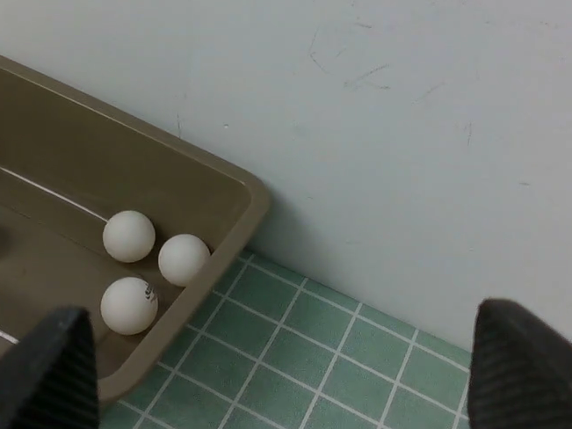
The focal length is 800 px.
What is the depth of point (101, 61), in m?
0.62
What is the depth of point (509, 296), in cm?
58.1
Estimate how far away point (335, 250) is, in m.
0.63
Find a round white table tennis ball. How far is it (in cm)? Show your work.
Location: (131, 297)
Opposite edges: (109, 326), (150, 285)
Size in the image = √((150 - 109)² + (326 - 285)²) = 58 px
Physical size ≈ 3.9 cm
Distance from the camera = focal length · physical size / size in the image = 800 · 3.9 / 58 = 53.8 cm
